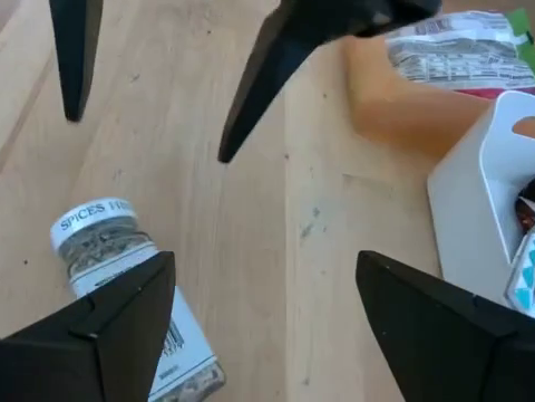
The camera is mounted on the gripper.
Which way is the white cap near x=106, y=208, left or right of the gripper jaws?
left
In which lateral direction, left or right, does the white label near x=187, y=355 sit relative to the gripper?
left
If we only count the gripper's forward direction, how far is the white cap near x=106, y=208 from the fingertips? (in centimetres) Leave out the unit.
7.2
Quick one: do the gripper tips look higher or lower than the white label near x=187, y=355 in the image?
higher
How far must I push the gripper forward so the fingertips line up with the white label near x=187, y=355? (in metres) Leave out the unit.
0.025
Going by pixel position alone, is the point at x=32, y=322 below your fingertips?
yes
